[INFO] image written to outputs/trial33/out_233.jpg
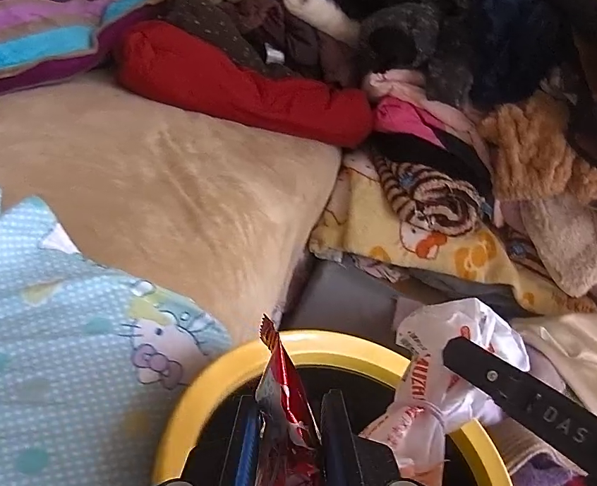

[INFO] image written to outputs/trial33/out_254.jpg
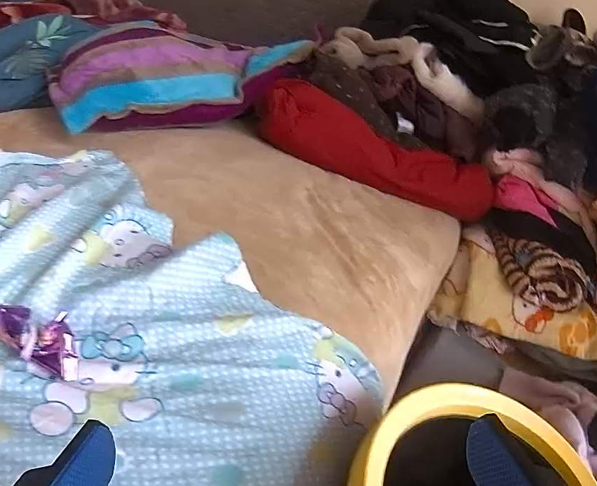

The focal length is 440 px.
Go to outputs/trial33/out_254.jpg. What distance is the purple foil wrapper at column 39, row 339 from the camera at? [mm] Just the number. 265
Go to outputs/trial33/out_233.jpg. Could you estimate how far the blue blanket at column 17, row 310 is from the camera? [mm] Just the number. 270
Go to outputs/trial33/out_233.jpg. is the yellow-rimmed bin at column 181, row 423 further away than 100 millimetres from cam yep
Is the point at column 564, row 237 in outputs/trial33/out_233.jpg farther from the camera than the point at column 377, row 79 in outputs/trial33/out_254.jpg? nope
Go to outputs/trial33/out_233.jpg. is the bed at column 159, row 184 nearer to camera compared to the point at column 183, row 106 yep
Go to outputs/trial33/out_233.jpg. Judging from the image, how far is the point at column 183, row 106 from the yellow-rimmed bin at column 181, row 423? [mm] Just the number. 640
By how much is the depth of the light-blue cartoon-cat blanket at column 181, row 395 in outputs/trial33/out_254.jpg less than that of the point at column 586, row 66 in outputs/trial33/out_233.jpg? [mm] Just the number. 310
